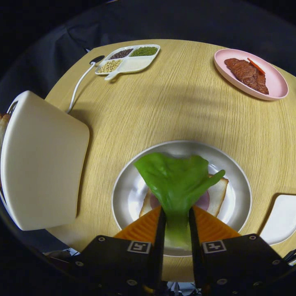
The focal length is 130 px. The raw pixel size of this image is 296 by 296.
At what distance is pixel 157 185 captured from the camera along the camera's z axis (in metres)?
0.143

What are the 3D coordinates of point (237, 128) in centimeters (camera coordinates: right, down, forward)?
(15.4, -4.1, 19.8)

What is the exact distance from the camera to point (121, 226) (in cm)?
17.0

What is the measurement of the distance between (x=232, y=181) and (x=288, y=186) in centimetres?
14.8

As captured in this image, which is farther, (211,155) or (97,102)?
(97,102)

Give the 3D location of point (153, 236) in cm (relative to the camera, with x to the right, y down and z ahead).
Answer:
(-0.1, 7.8, 8.3)

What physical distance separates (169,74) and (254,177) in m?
0.296

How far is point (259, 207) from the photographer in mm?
154

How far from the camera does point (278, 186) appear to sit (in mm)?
152

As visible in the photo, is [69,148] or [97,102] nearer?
[69,148]

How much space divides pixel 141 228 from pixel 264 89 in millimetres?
350

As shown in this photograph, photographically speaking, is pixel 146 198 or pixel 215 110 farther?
pixel 215 110

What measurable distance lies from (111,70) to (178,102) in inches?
8.10

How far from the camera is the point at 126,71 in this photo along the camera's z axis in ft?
0.860

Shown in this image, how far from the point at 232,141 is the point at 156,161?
138mm

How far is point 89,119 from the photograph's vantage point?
26.2 cm

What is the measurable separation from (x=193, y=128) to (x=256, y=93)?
0.518 feet

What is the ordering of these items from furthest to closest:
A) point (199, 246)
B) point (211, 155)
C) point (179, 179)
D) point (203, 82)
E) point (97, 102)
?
point (97, 102)
point (203, 82)
point (211, 155)
point (179, 179)
point (199, 246)

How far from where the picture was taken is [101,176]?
0.735 feet

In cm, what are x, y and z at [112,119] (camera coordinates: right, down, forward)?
(-7.1, -6.1, 24.9)

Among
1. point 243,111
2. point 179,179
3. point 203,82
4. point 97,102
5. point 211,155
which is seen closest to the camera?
point 179,179

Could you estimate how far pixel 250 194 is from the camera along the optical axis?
0.453 ft

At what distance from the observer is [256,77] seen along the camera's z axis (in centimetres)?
18.0
